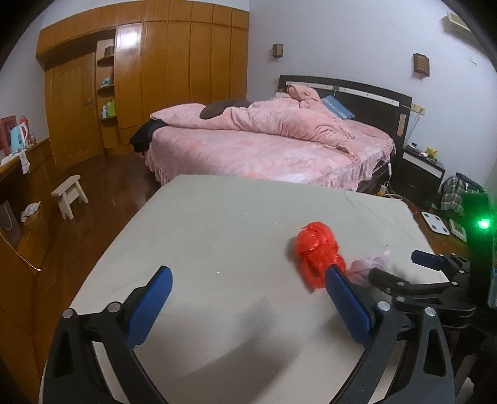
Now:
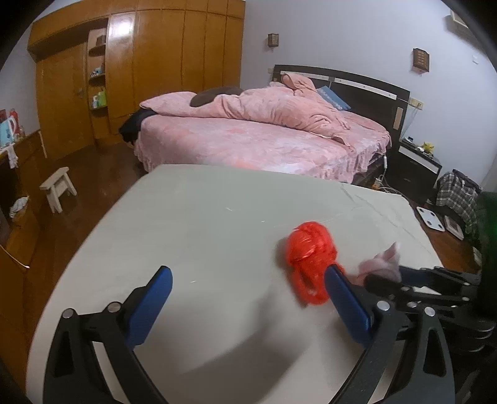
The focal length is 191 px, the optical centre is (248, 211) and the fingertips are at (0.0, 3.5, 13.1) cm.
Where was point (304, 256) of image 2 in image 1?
[311, 248]
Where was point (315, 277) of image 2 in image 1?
[320, 266]
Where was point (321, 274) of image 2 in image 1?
[325, 266]
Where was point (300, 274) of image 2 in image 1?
[307, 265]
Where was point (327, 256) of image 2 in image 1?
[330, 249]
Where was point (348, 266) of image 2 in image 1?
[350, 261]
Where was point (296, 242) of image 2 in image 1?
[304, 238]
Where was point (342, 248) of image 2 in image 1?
[343, 245]
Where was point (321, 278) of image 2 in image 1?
[324, 272]
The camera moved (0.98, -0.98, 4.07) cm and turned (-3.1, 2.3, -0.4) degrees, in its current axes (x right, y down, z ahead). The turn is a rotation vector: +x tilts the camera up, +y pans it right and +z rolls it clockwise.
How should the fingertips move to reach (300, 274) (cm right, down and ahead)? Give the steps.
Same point in image 1: (307, 265)
Lens distortion: small
Without the rotation = (307, 265) rotated by (3.1, -2.3, 0.4) degrees = (298, 254)
Parallax in y = 254 - 274 = -20 px
Pixels from centre = 254 - 211 = 43 px
Depth = (focal length · move down - pixels from centre · move ahead) / parallax = (191 · (-0.98) - 43 · 4.07) / (-20) = (-187.18 - 175.01) / (-20) = -362.19 / (-20) = 18.1 cm
Right of the camera ≈ 5.2 cm
Down from the camera ≈ 6.4 cm
From the fingertips = (right, down, depth) - fingertips = (5.2, 6.4, 18.1) - (0.0, 3.5, 13.1) = (5.2, 2.9, 5.0) cm
Between the fingers? no
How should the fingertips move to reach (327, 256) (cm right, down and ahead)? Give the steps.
Same point in image 1: (330, 249)
Lens distortion: small
Without the rotation = (330, 249) rotated by (3.1, -2.3, 0.4) degrees = (320, 238)
Parallax in y = 238 - 256 = -18 px
Pixels from centre = 238 - 211 = 27 px
Depth = (focal length · move down - pixels from centre · move ahead) / parallax = (191 · (-0.98) - 27 · 4.07) / (-18) = (-187.18 - 109.89) / (-18) = -297.07 / (-18) = 16.5 cm
Right of the camera ≈ 7.4 cm
Down from the camera ≈ 4.2 cm
From the fingertips = (right, down, depth) - fingertips = (7.4, 4.2, 16.5) - (0.0, 3.5, 13.1) = (7.4, 0.7, 3.4) cm
Between the fingers? no
